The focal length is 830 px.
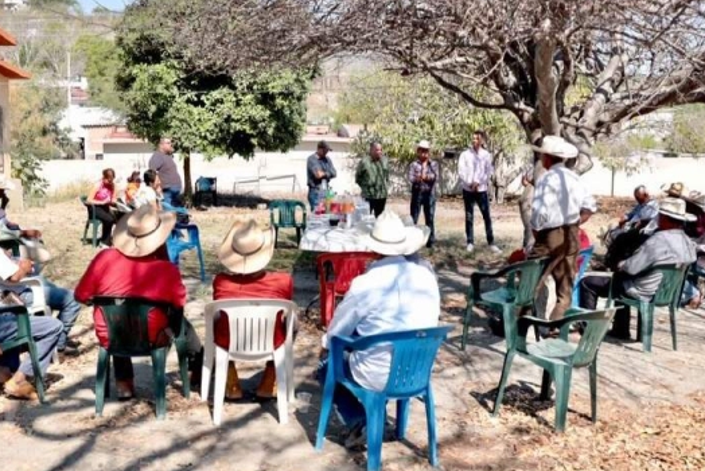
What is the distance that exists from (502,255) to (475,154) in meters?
1.48

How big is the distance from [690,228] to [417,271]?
5.23m

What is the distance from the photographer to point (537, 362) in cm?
520

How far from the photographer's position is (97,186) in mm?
11171

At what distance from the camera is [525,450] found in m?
4.88

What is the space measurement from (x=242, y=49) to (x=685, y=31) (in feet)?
10.1

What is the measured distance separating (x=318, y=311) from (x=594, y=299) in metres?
2.48

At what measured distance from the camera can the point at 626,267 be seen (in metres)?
7.06

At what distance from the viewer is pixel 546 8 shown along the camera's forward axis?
510cm

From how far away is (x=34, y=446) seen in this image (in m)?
4.56

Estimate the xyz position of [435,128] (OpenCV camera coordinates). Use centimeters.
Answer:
(212, -279, 2194)

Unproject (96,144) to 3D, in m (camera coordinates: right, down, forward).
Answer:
(-14.18, -5.02, 44.72)

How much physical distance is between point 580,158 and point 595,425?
2.89m

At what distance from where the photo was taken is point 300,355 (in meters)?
6.61

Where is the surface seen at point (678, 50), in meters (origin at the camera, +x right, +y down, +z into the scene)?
(1.77, -1.02, 4.75)

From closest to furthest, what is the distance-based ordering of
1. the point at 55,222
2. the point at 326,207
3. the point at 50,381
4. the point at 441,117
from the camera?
the point at 50,381 < the point at 326,207 < the point at 55,222 < the point at 441,117

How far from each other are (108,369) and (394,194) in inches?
747

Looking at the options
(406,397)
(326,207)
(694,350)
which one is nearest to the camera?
(406,397)

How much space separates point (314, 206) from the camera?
478 inches

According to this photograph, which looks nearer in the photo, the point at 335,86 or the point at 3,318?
the point at 3,318

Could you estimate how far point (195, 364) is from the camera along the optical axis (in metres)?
5.58

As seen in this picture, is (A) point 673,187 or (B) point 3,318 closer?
(B) point 3,318

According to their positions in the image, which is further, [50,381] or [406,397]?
[50,381]
